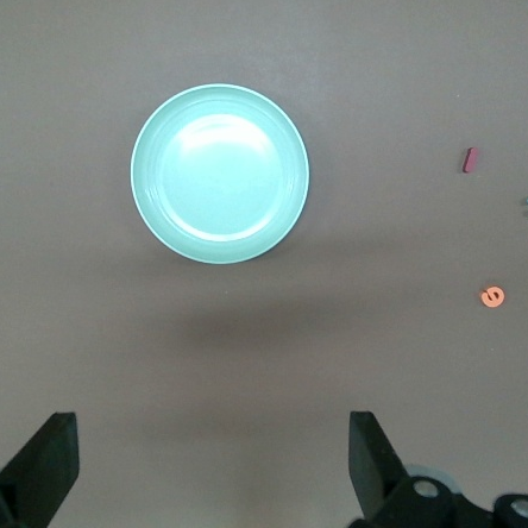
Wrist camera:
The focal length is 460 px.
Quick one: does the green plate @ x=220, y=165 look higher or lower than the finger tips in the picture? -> The green plate @ x=220, y=165 is higher in the picture.
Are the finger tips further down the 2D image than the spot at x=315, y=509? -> No.
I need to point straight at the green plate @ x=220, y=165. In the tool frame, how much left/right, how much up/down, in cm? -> Go 1.7 centimeters left and 12.3 centimeters up.
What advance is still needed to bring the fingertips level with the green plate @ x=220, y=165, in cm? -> I'd say 37.4 centimeters.
